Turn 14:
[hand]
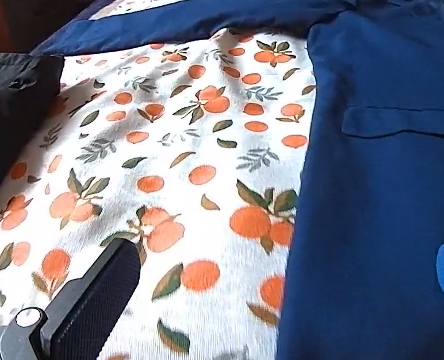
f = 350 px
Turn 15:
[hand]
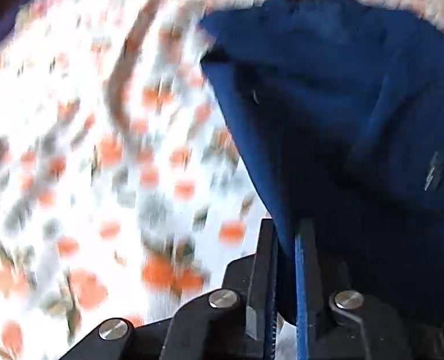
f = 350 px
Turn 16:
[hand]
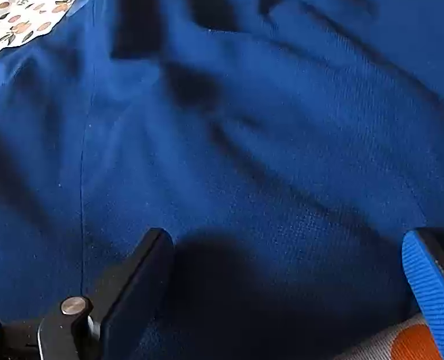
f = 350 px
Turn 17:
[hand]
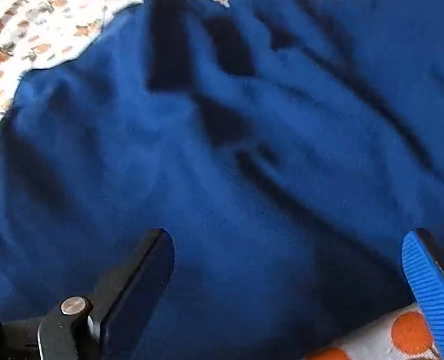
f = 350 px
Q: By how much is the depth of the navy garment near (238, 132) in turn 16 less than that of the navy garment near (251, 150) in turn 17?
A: 1.8 inches
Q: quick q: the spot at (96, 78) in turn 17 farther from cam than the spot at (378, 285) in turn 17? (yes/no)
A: yes
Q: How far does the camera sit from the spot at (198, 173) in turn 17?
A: 7.8 inches
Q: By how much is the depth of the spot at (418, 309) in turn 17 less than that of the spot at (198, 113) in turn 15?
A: 9.8 inches
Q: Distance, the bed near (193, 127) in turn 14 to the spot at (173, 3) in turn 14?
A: 12.9 inches
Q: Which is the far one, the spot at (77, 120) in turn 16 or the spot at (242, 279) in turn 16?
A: the spot at (77, 120) in turn 16
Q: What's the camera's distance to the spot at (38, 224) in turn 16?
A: 6.0 inches
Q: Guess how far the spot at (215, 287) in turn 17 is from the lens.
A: 5.8 inches
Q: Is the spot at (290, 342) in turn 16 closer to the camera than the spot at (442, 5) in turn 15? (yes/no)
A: yes
